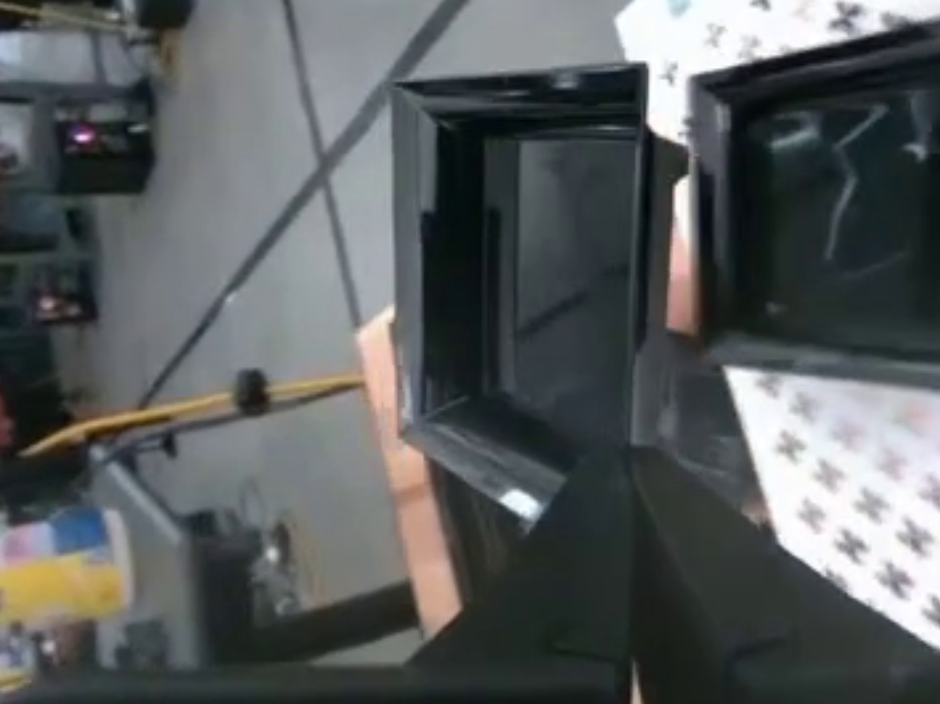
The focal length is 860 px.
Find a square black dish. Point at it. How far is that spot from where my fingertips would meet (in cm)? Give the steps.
Where the fingertips would meet: pixel (625, 485), depth: about 10.9 cm
Square black dish: pixel (835, 125), depth: about 16.4 cm
Forward = object depth - fingertip depth = 16.4 - 10.9 = 5.5 cm
Right of the fingertips: about 4.5 cm
Down from the fingertips: about -5.9 cm
Distance = sqrt(forward^2 + right^2 + down^2) = sqrt(5.5^2 + 4.5^2 + (-5.9)^2) = 9.2 cm
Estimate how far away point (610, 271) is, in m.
0.130
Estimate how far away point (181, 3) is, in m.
3.761
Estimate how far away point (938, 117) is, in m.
0.148
